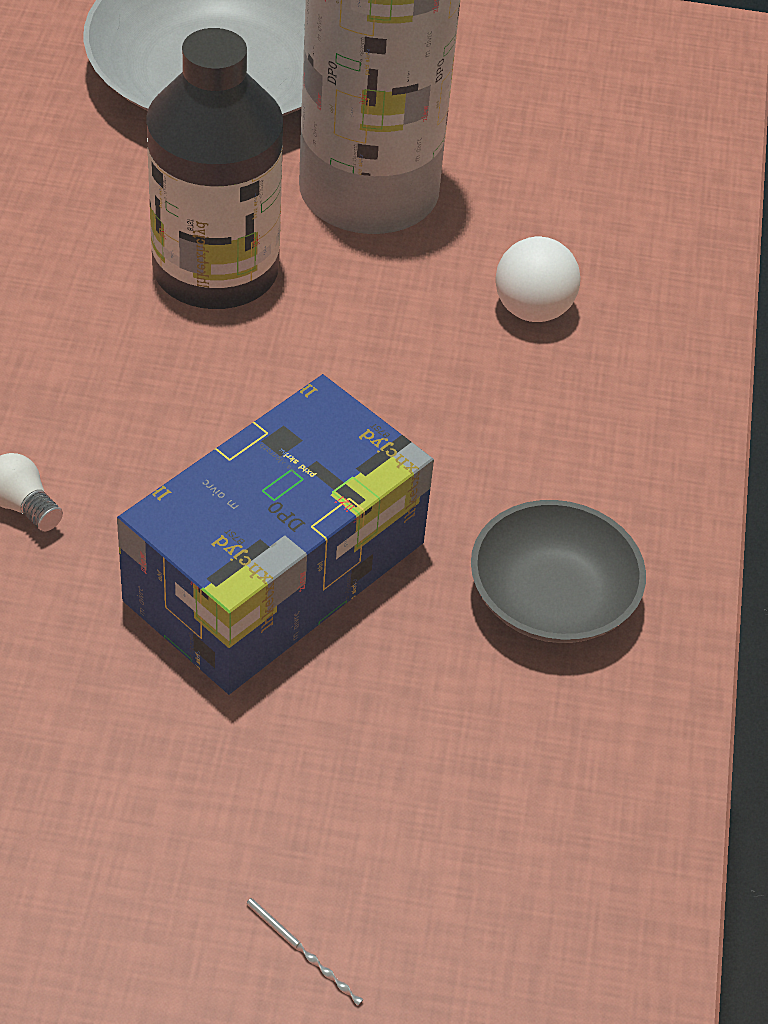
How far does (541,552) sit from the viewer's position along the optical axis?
3.006 feet

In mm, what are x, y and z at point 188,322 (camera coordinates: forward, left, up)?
(1002, 98, 95)

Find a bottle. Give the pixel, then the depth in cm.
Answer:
(215, 177), 94.1 cm

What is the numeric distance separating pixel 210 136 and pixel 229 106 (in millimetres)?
16

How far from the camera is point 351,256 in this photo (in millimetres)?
1039

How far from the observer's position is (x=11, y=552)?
2.963 ft

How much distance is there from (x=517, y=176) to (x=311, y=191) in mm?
118

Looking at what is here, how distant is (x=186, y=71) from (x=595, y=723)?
35.3cm

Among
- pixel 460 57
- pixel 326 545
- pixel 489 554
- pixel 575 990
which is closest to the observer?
pixel 575 990

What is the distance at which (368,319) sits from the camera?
3.316ft

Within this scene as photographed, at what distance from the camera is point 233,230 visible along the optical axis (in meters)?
0.97

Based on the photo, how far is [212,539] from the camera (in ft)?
2.75

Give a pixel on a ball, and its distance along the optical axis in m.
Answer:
[537, 279], 0.985 m

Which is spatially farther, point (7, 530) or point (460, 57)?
point (460, 57)

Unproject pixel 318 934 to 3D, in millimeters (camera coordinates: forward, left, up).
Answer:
(792, 26, -168)

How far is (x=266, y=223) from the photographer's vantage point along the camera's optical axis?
981mm

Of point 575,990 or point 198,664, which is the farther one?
point 198,664

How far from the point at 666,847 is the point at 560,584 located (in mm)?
137

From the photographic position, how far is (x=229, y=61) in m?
0.92
